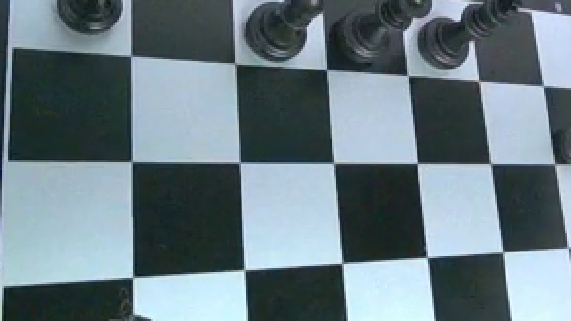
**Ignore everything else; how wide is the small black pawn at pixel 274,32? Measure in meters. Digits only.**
0.018

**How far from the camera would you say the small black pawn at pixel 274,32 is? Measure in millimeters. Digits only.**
238

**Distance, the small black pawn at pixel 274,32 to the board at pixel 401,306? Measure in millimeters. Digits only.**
95

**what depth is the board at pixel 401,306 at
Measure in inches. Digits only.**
9.6

